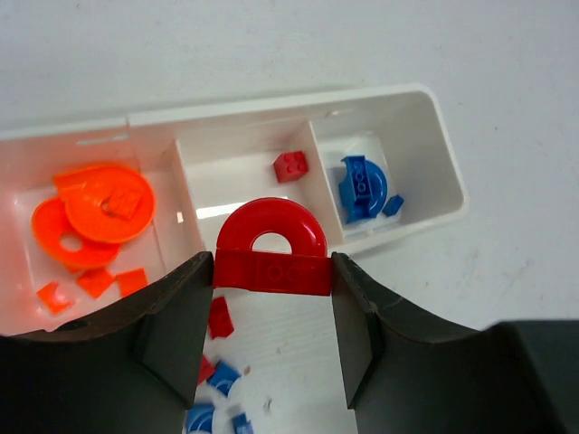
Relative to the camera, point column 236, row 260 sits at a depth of 14 cm.
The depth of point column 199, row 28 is 26 cm.
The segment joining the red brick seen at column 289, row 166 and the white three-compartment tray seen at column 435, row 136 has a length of 11 cm.
